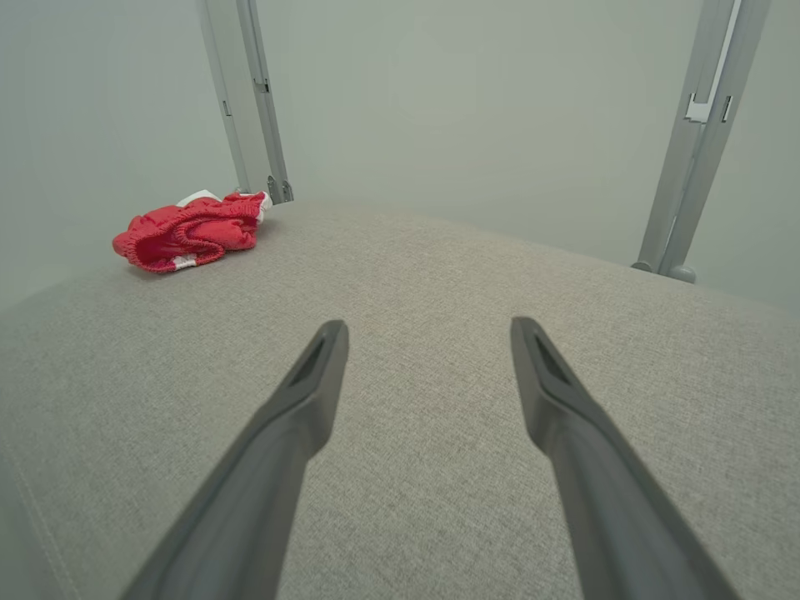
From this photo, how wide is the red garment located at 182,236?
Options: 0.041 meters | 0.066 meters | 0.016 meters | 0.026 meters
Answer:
0.066 meters
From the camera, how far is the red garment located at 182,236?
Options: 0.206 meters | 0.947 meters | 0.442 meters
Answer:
0.442 meters
